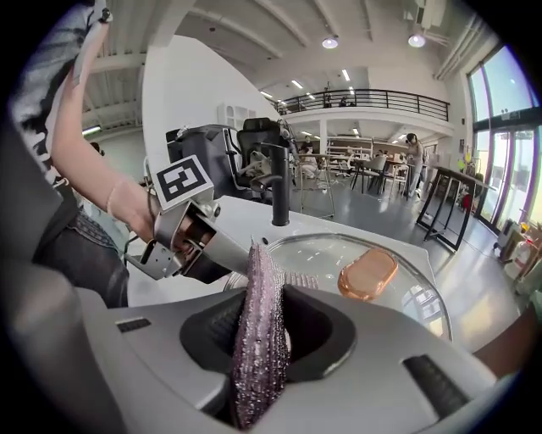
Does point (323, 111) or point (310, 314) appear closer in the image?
point (310, 314)

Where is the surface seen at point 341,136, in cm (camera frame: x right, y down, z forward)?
(294.6, -354.2, 450.7)

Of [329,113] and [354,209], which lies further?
[329,113]

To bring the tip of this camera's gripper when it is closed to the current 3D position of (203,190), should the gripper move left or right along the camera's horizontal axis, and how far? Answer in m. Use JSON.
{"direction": "left", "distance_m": 0.072}

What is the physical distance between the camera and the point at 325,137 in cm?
459.6

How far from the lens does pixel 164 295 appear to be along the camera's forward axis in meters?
0.15

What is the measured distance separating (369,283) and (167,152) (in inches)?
72.59

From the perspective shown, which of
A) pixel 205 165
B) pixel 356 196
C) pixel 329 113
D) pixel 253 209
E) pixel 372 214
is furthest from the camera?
pixel 329 113

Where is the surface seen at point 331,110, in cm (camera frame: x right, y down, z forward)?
(231.6, -430.1, 385.7)

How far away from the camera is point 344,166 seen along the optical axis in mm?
4053

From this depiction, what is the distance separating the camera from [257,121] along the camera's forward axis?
4.392 ft

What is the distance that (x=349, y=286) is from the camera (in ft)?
0.27

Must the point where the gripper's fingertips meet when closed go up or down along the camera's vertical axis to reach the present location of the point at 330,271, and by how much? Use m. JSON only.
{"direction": "down", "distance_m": 0.032}

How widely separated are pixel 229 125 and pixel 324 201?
7.945 feet

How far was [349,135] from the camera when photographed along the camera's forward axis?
4.35 meters

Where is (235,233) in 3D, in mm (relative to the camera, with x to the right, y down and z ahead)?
(-90, 33, 296)

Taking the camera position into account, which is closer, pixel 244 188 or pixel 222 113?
pixel 244 188

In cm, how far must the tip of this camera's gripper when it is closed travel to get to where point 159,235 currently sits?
12.0

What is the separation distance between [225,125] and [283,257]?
1587 millimetres

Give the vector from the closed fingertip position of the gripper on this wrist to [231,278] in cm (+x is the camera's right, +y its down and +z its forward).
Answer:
(-5.0, 2.8, 5.7)

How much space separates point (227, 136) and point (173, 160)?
761mm

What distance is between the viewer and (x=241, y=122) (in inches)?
96.11

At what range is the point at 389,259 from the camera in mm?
97

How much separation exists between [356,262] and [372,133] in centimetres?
654.5

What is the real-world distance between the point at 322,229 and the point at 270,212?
15.9 centimetres

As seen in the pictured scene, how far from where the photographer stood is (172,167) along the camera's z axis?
0.13 m

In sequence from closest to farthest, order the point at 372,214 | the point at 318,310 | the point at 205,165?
the point at 318,310, the point at 205,165, the point at 372,214
